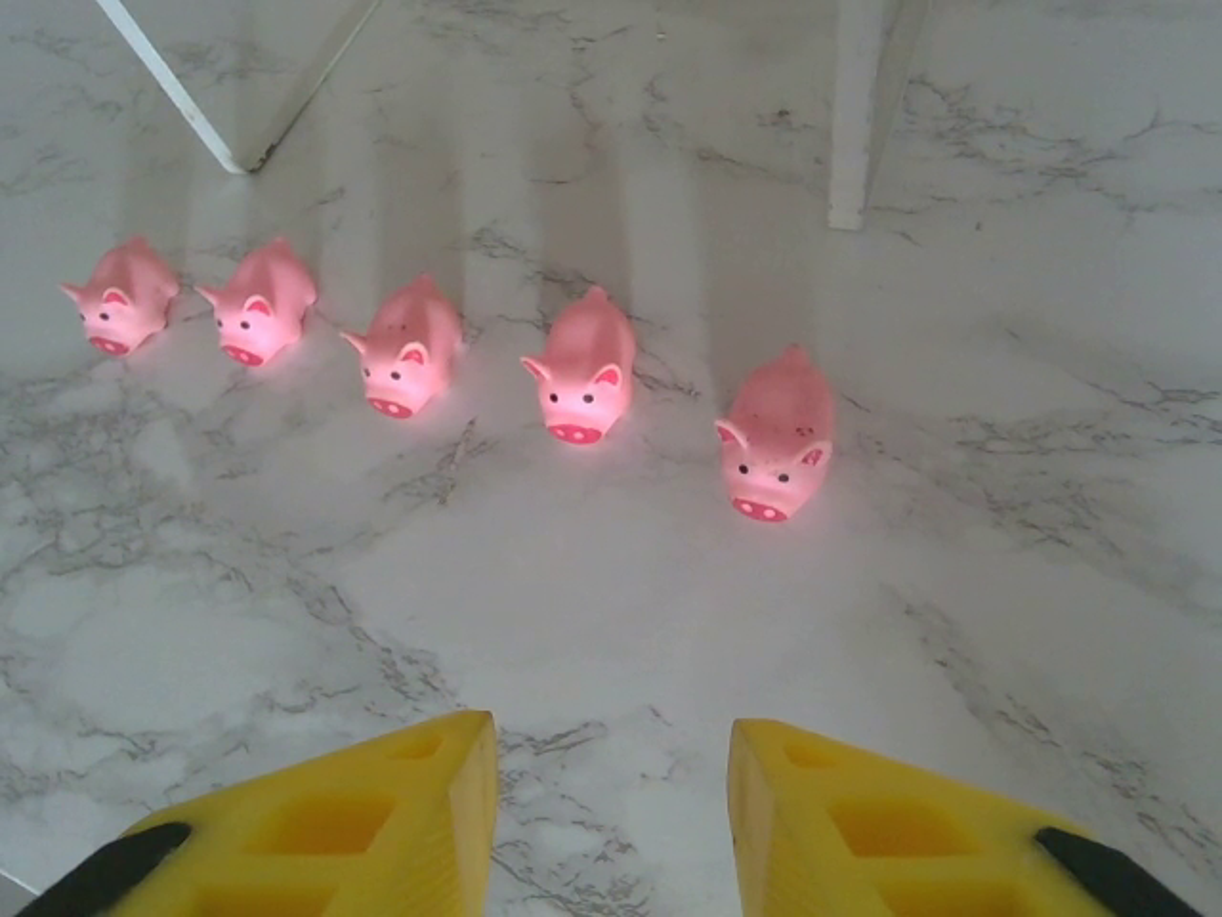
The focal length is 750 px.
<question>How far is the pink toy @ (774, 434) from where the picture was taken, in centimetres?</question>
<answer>About 20.9cm.</answer>
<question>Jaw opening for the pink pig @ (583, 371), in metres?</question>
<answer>0.038m</answer>
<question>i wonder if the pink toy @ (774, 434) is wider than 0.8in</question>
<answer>Yes.</answer>
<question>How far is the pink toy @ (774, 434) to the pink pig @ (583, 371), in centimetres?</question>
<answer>Approximately 6.3cm.</answer>
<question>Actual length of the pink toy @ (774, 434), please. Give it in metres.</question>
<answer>It's about 0.047m long.</answer>
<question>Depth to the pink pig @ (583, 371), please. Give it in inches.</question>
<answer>Its depth is about 9.2in.</answer>
